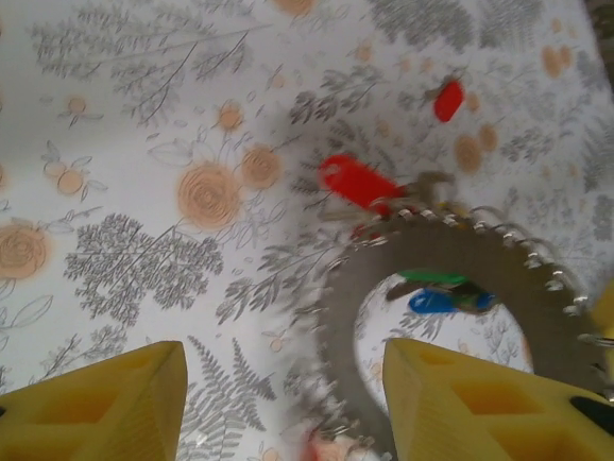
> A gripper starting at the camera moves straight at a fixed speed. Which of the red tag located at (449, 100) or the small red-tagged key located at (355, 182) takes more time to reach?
The red tag.
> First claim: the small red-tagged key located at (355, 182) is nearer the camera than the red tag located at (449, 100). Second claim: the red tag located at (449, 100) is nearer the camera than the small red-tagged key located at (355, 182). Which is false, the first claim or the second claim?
The second claim.
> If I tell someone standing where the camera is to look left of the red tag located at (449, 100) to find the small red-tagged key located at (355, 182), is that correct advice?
Yes.
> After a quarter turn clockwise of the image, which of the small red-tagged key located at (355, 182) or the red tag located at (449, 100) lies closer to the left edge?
The small red-tagged key.
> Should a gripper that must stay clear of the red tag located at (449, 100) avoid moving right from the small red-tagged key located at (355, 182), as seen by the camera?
Yes.
